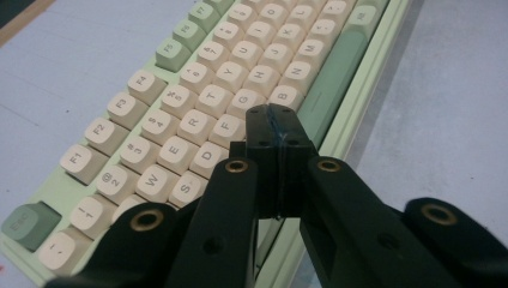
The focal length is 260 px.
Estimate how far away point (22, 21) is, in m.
0.343
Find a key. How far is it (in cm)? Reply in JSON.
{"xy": [82, 161], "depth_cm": 13.8}
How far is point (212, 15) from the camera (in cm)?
18.0
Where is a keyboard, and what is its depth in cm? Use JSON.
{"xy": [294, 53], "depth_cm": 16.0}
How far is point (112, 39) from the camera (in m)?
0.257
